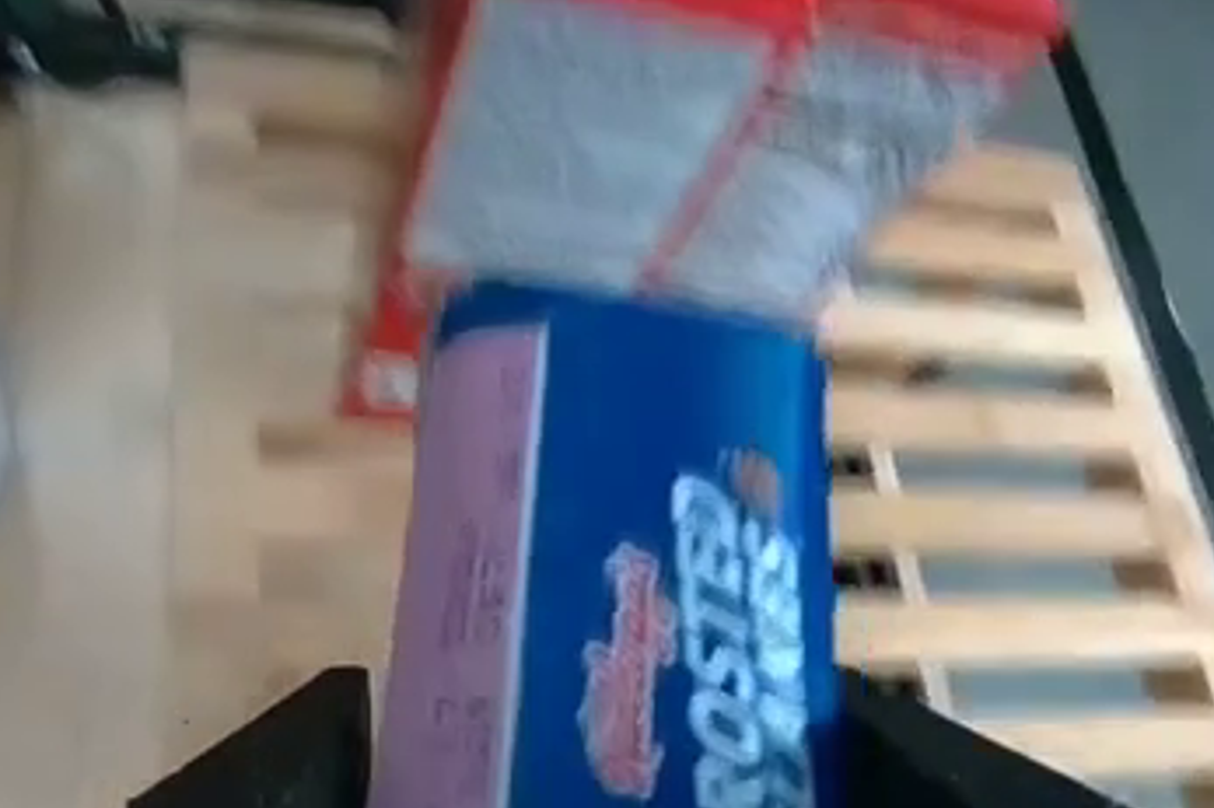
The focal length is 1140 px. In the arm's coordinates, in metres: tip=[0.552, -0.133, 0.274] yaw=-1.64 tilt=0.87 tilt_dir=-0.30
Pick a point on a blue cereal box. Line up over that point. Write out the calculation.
Blue cereal box: at (624, 708)
Going straight down, the gripper lands at: (606, 705)
Offset right in the image ≈ -0.006 m
Offset up in the image ≈ -0.007 m
Image right, in the arm's axes = (cos(yaw), sin(yaw)) = (cos(-1.64), sin(-1.64)) = (-0.069, -0.998)
Image up, in the arm's axes = (-sin(yaw), cos(yaw)) = (0.998, -0.069)
Move = offset right × image right + offset up × image up = -0.006 × (-0.069, -0.998) + (-0.007) × (0.998, -0.069) = (-0.007, 0.006) m
Target = tip + move = (0.552, -0.133) + (-0.007, 0.006) = (0.545, -0.127) m
Length of the move = √((-0.007)² + 0.006²) = 0.009 m
Already lined up (within 0.02 m)? 0.009 < 0.02, so yes
